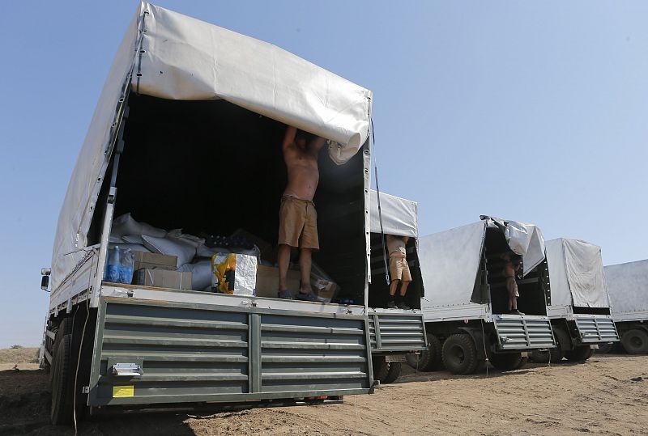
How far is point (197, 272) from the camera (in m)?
4.34
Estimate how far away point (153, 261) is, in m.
4.02
